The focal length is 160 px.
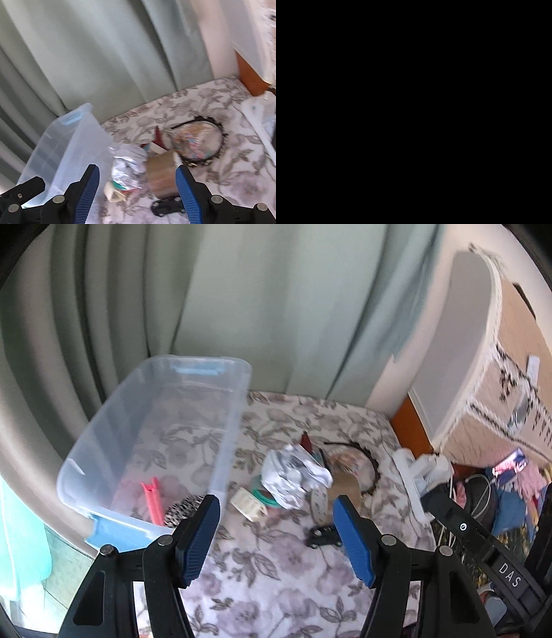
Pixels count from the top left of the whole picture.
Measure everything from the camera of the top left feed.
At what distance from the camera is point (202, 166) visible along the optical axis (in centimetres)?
29.8

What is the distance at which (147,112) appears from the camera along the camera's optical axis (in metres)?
0.533

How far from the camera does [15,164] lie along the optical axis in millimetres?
374

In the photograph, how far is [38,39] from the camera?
0.361 meters

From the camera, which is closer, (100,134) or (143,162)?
(143,162)

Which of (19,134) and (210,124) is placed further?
(19,134)

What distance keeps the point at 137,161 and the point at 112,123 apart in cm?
34.2

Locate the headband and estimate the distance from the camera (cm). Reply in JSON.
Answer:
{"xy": [218, 138], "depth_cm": 32.5}

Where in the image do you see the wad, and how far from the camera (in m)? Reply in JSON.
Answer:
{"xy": [127, 165], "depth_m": 0.286}

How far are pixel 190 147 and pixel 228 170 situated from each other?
0.309ft

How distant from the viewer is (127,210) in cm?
30.2

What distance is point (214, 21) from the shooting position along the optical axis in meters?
0.361

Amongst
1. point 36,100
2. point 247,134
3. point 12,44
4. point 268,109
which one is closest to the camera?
point 268,109

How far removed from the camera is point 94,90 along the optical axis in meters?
0.505

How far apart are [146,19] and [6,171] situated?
590 mm

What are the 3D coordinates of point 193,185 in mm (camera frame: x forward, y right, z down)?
(87, 34, 44)

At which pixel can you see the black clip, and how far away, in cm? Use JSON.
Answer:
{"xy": [165, 206], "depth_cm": 25.3}

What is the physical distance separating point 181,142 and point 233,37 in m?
0.304

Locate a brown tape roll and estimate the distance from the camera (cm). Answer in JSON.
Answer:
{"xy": [160, 173], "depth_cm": 25.4}

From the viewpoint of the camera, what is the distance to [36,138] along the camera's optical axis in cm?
49.7

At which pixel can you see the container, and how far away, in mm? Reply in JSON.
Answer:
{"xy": [82, 138], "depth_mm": 347}

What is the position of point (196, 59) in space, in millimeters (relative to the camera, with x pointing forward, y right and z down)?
(441, 171, -158)
